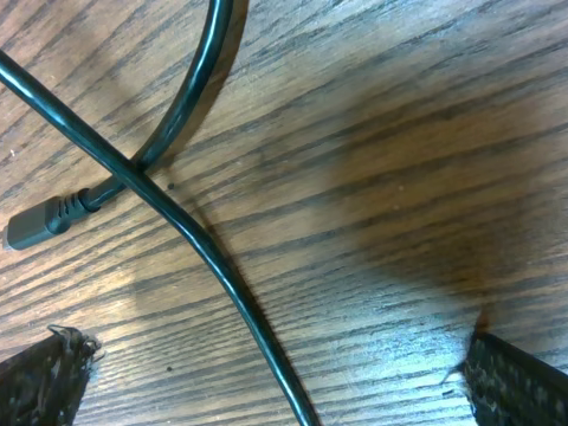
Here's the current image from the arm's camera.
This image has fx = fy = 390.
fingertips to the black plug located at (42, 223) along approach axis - 24 millimeters
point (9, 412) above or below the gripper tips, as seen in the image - Below
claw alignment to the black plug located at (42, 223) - Left: 68 millimeters and up: 23 millimeters
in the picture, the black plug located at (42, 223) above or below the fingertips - Above
